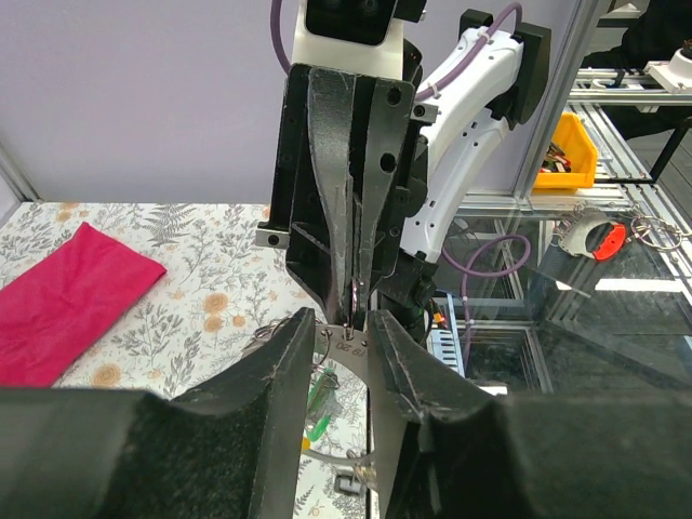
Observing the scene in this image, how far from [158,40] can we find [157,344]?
479 millimetres

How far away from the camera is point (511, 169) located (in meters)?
0.811

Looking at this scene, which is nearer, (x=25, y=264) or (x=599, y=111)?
(x=25, y=264)

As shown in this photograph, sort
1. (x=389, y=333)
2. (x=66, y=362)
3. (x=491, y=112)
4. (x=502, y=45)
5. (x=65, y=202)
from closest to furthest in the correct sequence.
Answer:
(x=389, y=333)
(x=502, y=45)
(x=491, y=112)
(x=66, y=362)
(x=65, y=202)

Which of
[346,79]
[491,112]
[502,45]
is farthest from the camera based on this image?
[491,112]

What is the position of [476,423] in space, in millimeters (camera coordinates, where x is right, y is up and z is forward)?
(11, -14, 37)

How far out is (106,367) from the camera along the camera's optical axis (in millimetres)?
596

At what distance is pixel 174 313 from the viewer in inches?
25.98

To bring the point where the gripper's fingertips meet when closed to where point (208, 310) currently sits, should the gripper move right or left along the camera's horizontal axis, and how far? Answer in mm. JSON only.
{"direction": "left", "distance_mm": 217}

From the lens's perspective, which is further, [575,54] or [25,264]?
[25,264]

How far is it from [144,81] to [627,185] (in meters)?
0.962

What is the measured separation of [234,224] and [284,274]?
0.546 ft

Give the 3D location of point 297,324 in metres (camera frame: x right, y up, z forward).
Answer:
(-0.014, -0.017, 0.120)

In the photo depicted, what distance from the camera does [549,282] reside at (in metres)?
0.700

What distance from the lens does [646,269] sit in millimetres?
717

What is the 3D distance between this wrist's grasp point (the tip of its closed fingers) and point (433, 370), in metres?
0.065

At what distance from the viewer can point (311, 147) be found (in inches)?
7.40

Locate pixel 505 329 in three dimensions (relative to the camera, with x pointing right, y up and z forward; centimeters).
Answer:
(23.9, -9.7, 63.8)

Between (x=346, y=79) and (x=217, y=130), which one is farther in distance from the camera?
(x=217, y=130)

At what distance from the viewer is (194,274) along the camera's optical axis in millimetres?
713

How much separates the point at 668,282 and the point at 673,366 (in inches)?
6.67

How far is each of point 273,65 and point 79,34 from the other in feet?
1.009

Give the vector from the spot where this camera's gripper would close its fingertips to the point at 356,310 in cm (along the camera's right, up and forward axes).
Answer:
(0.7, 0.2, 0.8)

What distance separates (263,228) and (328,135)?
67mm

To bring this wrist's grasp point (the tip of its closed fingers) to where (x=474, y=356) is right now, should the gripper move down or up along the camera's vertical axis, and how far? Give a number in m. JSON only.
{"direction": "down", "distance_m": 0.113}

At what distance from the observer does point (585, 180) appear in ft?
2.719

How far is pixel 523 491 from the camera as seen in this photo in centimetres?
2.9
